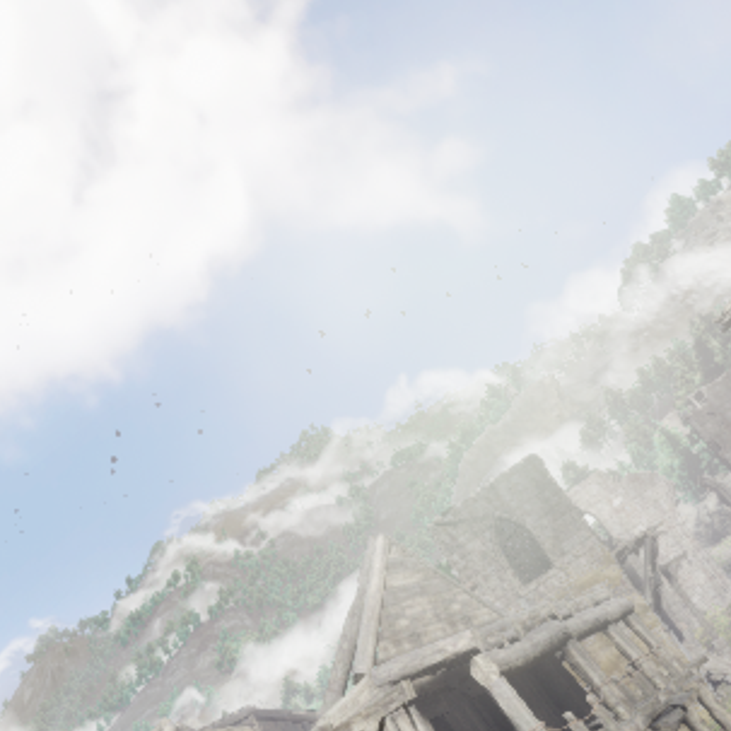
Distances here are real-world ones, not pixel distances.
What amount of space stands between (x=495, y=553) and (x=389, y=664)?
20.4 m

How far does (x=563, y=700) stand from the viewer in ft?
77.8

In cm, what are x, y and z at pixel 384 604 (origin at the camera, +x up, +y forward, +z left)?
(-543, 2011, -25)

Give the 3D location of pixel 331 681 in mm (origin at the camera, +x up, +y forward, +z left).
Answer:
(-7454, 20865, 1068)

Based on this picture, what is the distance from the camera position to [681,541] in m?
57.4

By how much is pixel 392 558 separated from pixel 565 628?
4.44 m

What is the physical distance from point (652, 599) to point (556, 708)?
13.7m

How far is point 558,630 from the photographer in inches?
776

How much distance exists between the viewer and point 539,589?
119 ft

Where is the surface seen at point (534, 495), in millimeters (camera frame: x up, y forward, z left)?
(-5233, 37020, -7107)

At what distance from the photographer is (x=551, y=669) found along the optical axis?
2408cm

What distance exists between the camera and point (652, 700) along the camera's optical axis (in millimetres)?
19089

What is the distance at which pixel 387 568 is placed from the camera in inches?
831

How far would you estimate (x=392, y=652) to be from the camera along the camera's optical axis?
62.4ft

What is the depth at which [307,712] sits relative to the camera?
4213 centimetres
